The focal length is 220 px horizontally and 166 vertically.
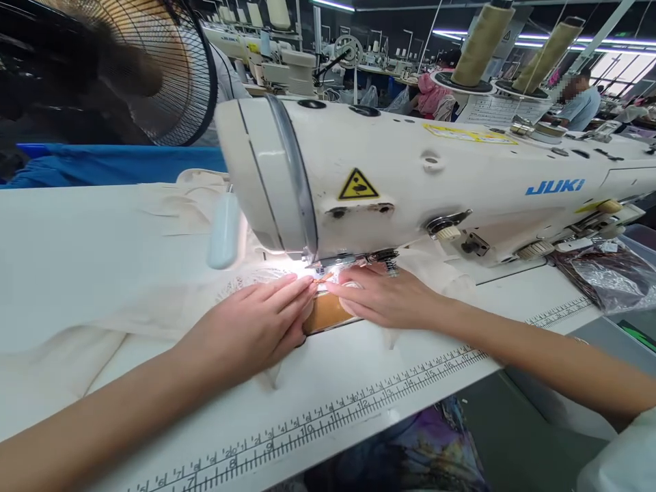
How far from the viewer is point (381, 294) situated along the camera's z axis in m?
0.229

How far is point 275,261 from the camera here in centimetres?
33.5

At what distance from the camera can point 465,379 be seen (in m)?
0.206

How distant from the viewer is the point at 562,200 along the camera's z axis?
0.147 meters

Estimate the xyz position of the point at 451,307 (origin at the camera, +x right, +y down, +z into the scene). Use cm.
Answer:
(13.4, 9.0, 21.3)

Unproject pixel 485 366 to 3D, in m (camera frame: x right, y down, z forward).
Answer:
(0.178, 0.184, 0.212)

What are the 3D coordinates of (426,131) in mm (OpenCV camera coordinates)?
(59, -92, 121)

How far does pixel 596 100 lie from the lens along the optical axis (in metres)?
1.270

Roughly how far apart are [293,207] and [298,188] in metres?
0.011

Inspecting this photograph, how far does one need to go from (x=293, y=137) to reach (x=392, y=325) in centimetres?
23.9

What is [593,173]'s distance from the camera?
13.5cm

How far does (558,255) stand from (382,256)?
0.385 metres

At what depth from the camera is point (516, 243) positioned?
238mm

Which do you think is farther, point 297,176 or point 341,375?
point 341,375

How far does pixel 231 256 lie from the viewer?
18.4cm

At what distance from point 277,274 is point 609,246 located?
58.8 cm

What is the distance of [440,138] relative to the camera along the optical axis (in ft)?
0.391

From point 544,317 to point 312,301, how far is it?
32.9 centimetres

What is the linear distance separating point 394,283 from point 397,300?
0.025 metres
